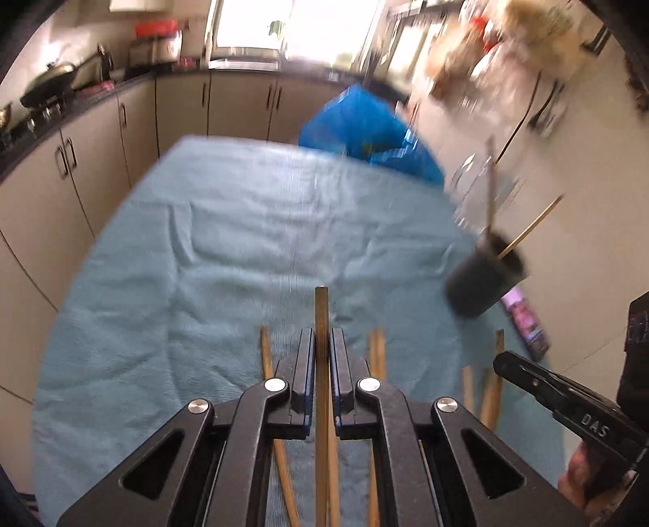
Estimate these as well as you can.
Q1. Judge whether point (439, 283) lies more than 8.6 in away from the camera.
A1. yes

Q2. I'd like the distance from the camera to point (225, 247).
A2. 10.6 in, roughly.

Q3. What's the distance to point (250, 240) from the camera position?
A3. Looks like 11.2 in.

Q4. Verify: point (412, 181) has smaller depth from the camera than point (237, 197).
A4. no

